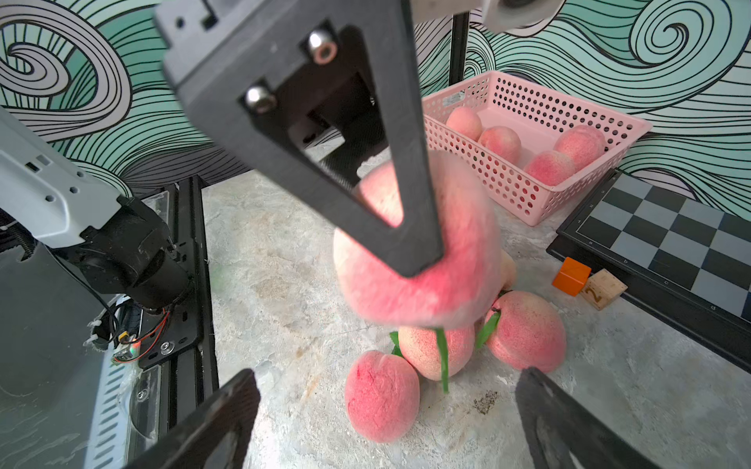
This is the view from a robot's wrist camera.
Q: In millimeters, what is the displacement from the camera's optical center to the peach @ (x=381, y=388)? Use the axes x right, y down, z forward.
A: (0, 125, 226)
